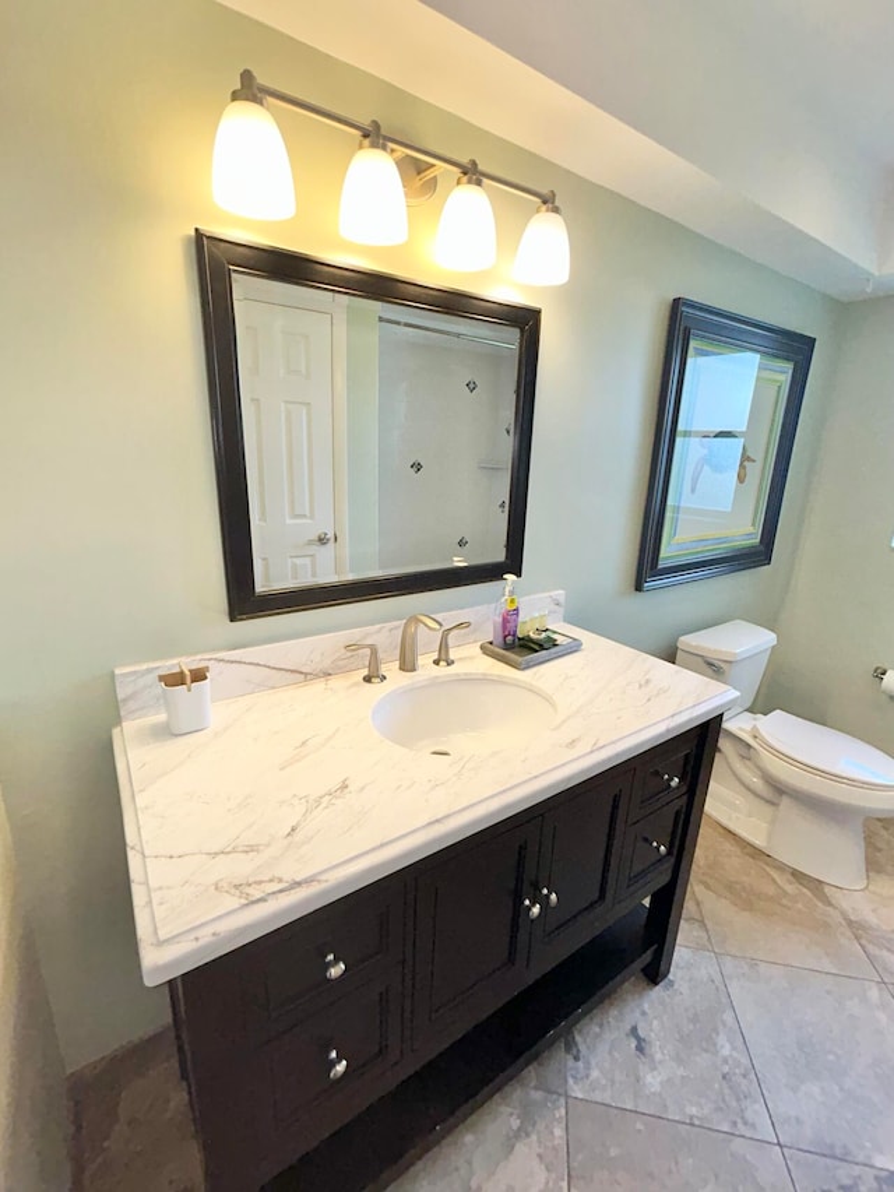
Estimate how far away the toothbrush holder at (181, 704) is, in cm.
98.0
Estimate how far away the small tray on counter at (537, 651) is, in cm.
138.0
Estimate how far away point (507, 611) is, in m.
1.422
